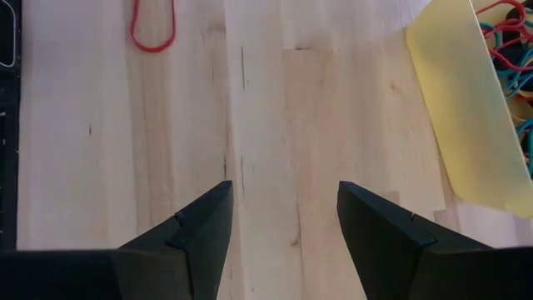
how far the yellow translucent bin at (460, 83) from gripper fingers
17.3 centimeters
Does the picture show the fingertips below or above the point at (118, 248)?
above
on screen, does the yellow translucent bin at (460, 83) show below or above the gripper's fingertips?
above
